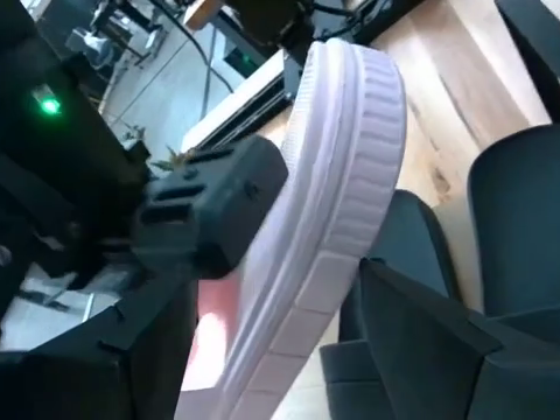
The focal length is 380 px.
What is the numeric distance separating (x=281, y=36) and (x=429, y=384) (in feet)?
1.788

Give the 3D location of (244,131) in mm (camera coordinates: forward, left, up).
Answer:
(685, 66, 143)

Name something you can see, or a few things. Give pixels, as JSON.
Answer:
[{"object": "held pink slide", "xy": [324, 233]}]

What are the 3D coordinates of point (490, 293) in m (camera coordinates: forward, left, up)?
(0.220, -0.118, -0.047)

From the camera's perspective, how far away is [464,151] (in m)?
0.367

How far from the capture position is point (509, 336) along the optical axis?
0.067m

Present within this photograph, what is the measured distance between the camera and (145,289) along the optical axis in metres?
0.081

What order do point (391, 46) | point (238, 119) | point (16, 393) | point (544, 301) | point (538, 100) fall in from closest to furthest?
point (16, 393), point (544, 301), point (538, 100), point (391, 46), point (238, 119)

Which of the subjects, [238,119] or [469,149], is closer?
[469,149]

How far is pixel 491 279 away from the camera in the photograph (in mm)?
222

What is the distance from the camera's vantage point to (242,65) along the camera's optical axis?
2115 millimetres

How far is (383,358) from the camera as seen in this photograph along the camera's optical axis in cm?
9.2

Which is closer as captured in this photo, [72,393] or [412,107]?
[72,393]

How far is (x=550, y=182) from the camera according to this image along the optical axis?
22.3 cm

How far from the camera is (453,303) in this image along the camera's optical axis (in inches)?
3.14

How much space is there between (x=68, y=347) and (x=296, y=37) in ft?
1.853

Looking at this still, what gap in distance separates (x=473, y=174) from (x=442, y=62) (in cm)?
23.5
